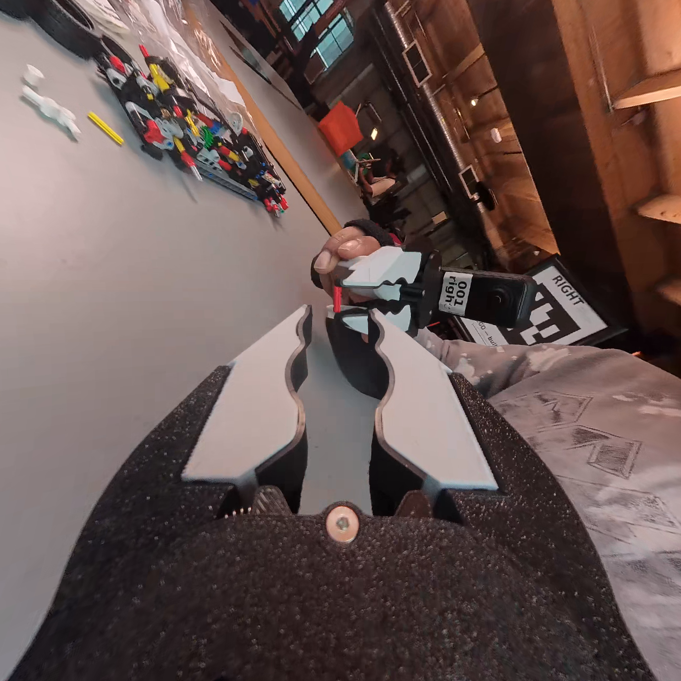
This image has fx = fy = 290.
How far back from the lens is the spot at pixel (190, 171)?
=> 297 mm.
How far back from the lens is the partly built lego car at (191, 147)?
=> 267 mm.
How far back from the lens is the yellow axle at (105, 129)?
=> 218 mm.
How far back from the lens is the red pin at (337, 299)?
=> 174 mm.
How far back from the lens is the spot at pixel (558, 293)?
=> 734 mm.
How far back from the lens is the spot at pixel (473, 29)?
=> 4148 mm.
